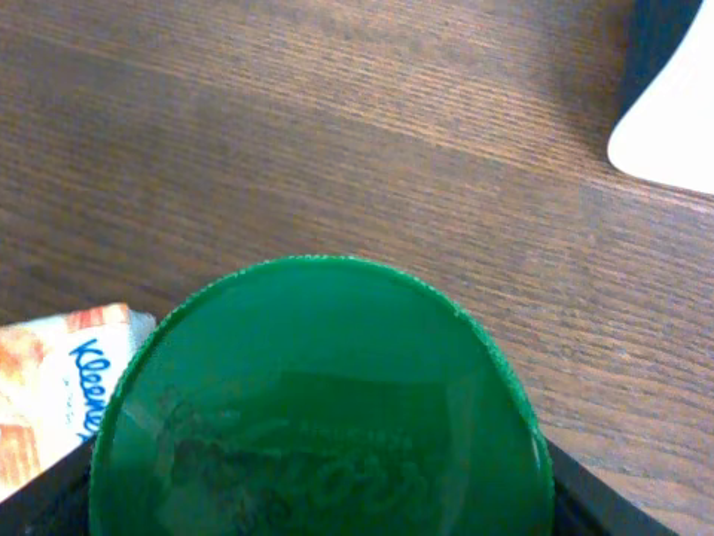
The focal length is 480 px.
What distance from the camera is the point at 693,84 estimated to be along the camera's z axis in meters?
0.138

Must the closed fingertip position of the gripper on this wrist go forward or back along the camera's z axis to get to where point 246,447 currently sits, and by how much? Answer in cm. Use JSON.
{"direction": "back", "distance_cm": 3.2}

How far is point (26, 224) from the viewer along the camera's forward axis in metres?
0.160

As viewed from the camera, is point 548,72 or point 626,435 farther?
point 548,72

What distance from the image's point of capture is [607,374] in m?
0.160

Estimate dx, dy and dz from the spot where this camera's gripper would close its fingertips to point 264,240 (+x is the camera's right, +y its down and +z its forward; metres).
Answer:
(-0.023, -0.044, 0.069)

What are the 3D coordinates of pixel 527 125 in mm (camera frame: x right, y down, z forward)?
(62, -52, 182)

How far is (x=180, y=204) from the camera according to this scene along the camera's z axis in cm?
16.5

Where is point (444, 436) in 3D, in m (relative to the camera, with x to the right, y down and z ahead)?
(0.011, 0.022, 0.063)

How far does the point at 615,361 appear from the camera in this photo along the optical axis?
16.1 cm

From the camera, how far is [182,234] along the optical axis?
162mm

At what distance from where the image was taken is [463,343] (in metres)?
0.067

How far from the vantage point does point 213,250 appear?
0.162 meters

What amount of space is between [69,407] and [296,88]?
0.132 m

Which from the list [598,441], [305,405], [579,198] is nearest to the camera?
[305,405]

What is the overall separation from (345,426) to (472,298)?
0.355 ft

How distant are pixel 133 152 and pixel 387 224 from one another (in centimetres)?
9.6

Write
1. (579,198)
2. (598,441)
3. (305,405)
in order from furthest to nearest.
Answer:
(579,198) → (598,441) → (305,405)

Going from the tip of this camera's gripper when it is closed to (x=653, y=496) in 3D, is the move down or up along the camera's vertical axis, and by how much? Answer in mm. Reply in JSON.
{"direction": "down", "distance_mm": 33}

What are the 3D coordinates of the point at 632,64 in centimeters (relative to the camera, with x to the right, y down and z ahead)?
(9.5, -7.1, 17.6)

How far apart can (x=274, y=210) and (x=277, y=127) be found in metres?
0.033

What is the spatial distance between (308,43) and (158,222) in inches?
3.57

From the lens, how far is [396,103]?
7.15 inches

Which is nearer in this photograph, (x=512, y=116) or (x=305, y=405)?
(x=305, y=405)

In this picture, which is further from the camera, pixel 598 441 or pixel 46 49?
pixel 46 49

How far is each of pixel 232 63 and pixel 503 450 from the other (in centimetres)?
17.1

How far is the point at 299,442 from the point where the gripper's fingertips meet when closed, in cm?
3.4
